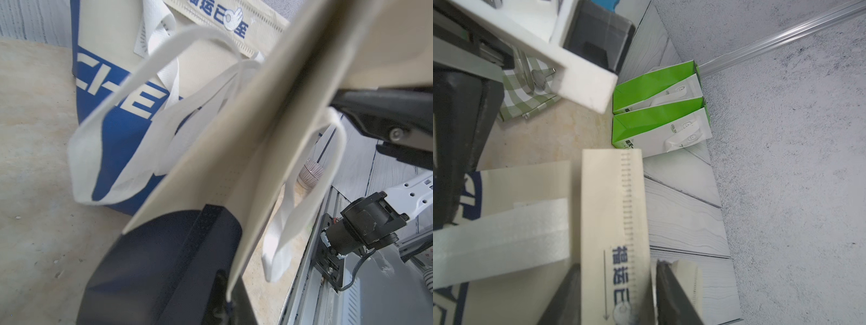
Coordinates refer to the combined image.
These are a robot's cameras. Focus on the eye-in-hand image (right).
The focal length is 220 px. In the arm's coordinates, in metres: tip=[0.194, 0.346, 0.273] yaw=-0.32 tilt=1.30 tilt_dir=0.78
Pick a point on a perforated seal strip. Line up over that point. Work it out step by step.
Perforated seal strip: pixel (627, 196)
Going straight down, the gripper lands at: (623, 267)
Error right in the picture ≈ -0.015 m
Error up in the picture ≈ 0.023 m
Picture right, in the arm's axes = (cos(yaw), sin(yaw)) = (cos(-0.32), sin(-0.32)) = (0.949, -0.315)
Picture up, in the arm's axes = (-sin(yaw), cos(yaw)) = (0.315, 0.949)
Move = error right · picture right + error up · picture up = -0.015 · (0.949, -0.315) + 0.023 · (0.315, 0.949) = (-0.007, 0.027) m
Goal = tip + move = (0.194, 0.346) + (-0.007, 0.027) = (0.187, 0.373) m
Distance to move = √((-0.007)² + 0.027²) = 0.028 m
Already lined up (within 0.02 m)? 0.028 ≥ 0.02, so no
